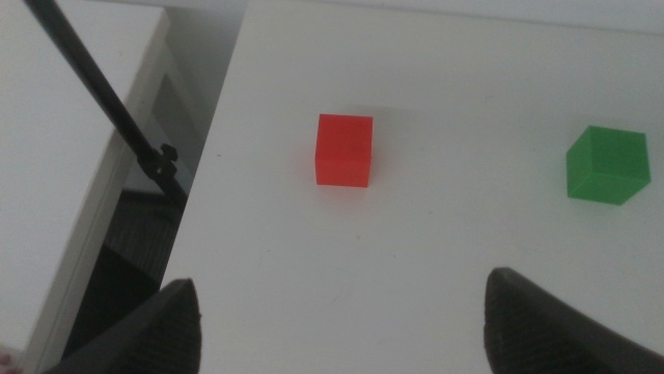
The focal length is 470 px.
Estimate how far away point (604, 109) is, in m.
0.49
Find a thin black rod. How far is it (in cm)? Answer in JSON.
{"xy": [105, 95], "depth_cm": 40.8}
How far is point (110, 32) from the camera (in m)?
0.54
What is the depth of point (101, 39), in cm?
53.8
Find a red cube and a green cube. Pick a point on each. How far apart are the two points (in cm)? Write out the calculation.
Red cube: pixel (342, 151), depth: about 41.4 cm
Green cube: pixel (607, 164), depth: about 41.0 cm
Difference across the image: about 23.0 cm
Depth difference = 41.4 - 41.0 = 0.4 cm
Total distance = sqrt(difference across the image^2 + depth difference^2) = sqrt(23.0^2 + 0.4^2) = 23.0 cm
